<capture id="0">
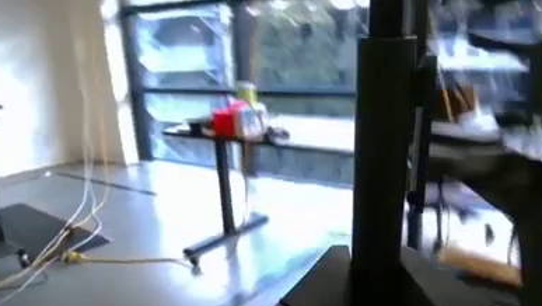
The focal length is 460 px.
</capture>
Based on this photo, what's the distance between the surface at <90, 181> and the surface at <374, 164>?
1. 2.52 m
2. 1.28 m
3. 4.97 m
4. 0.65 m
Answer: 3. 4.97 m
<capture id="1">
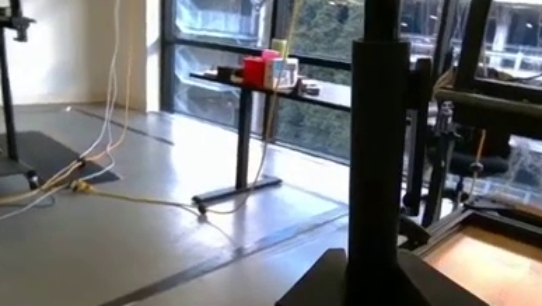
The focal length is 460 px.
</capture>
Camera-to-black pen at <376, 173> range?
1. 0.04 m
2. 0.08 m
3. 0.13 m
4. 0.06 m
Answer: 2. 0.08 m
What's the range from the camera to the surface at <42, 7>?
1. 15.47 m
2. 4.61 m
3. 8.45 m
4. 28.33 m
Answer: 2. 4.61 m
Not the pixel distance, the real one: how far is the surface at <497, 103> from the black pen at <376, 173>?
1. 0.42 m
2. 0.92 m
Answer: 2. 0.92 m
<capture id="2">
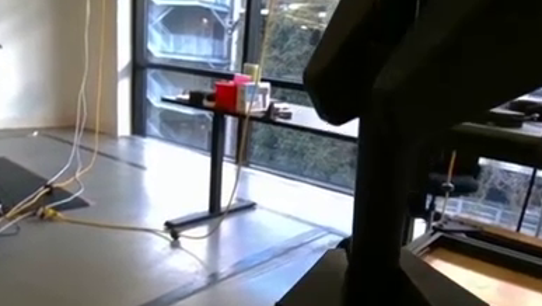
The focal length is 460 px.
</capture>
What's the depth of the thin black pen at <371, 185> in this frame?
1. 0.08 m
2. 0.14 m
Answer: 1. 0.08 m
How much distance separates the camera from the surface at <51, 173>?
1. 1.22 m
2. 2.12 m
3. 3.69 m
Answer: 3. 3.69 m
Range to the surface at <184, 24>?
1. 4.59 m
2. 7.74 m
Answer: 1. 4.59 m
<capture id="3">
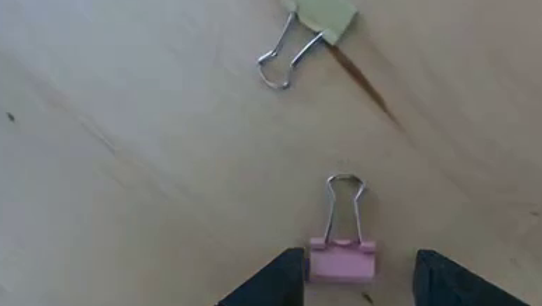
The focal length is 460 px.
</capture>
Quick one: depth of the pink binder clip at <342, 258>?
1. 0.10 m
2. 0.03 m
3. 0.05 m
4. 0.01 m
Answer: 1. 0.10 m
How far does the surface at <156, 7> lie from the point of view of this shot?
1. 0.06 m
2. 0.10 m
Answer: 2. 0.10 m
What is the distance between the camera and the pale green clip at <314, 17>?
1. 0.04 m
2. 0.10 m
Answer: 2. 0.10 m
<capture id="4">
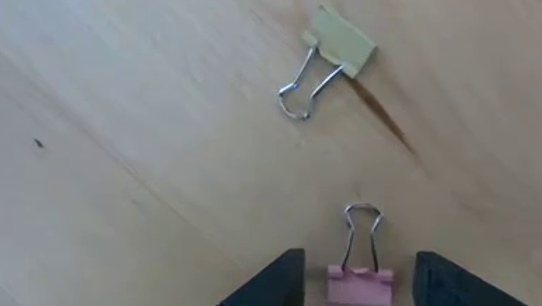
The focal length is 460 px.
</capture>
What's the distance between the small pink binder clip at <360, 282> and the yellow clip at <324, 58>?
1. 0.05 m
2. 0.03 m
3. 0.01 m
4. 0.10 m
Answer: 1. 0.05 m
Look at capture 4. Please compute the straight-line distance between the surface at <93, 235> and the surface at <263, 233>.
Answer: 0.04 m
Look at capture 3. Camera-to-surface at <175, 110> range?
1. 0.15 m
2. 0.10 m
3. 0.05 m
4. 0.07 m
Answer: 2. 0.10 m
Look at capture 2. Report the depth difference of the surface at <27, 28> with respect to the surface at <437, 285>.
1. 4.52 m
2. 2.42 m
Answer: 1. 4.52 m
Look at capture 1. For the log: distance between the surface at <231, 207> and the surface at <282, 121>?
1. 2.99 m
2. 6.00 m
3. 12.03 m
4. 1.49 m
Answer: 4. 1.49 m
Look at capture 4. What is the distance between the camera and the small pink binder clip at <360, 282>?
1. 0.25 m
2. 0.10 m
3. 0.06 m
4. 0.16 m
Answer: 2. 0.10 m
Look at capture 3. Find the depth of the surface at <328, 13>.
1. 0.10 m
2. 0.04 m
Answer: 1. 0.10 m
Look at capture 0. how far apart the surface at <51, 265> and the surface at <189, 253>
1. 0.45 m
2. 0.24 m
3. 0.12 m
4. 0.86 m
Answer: 4. 0.86 m
